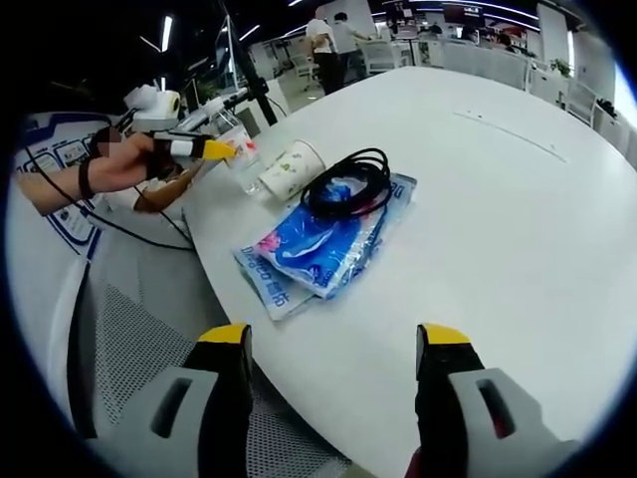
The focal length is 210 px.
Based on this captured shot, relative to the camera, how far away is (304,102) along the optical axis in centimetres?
309.3

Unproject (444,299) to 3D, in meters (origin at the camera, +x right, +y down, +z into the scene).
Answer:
(0.104, 0.059, 0.161)

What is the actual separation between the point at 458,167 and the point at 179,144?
1.293 feet

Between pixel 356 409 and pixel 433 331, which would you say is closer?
pixel 433 331

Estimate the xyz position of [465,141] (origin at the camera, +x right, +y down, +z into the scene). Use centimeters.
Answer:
(24.2, -16.1, 28.7)

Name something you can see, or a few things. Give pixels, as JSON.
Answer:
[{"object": "tabletop", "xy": [518, 219]}]

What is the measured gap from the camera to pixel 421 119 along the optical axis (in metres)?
0.363

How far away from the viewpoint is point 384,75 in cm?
70.1

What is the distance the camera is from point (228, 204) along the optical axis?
0.352 metres

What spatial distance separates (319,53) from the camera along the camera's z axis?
6.312ft

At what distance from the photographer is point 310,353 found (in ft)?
0.546

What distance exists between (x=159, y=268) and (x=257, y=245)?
0.156 m

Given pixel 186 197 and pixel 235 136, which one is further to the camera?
pixel 186 197

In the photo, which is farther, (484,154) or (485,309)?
(484,154)

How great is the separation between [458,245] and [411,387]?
145 mm

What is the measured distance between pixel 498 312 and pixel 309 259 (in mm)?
191

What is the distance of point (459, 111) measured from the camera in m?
0.363

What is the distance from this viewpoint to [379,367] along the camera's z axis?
0.469ft
